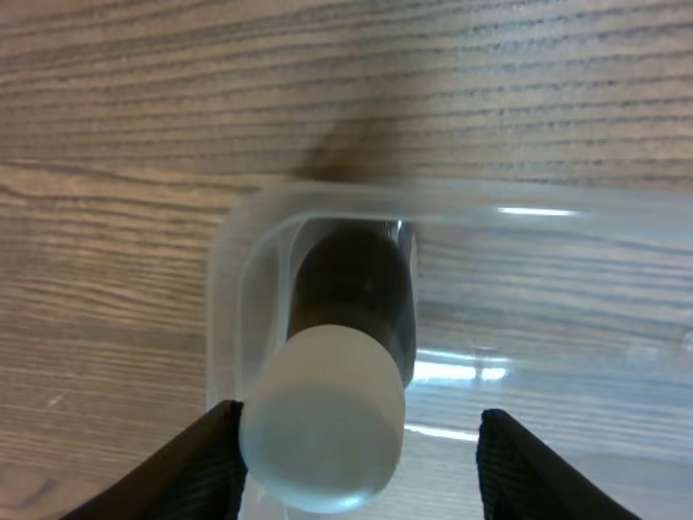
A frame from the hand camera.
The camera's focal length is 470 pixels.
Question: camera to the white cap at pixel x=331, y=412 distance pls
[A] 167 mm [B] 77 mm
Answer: B

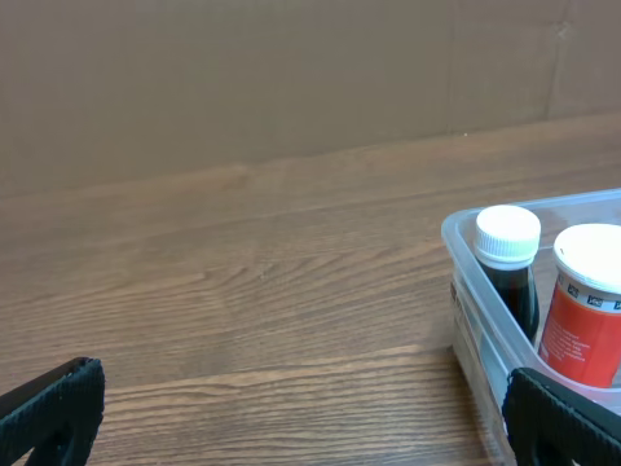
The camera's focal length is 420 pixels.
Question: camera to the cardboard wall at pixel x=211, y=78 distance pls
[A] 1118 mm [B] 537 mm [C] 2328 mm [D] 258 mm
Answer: B

